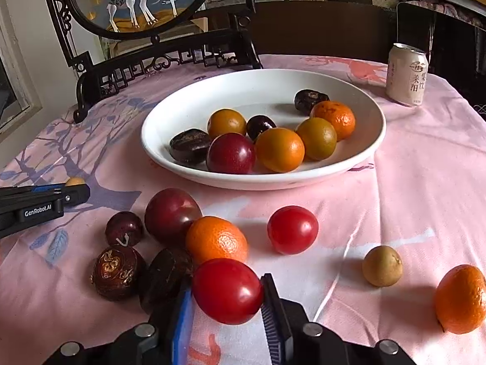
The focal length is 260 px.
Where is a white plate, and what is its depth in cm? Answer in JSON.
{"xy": [370, 144], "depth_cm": 18.1}
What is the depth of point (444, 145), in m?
0.206
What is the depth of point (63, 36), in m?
0.354
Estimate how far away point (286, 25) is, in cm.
86.1
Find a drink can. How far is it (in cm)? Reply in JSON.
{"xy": [407, 74], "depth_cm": 25.7}
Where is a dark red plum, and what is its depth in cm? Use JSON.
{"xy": [171, 215], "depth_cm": 16.1}
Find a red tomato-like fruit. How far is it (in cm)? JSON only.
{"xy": [227, 290], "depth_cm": 10.1}
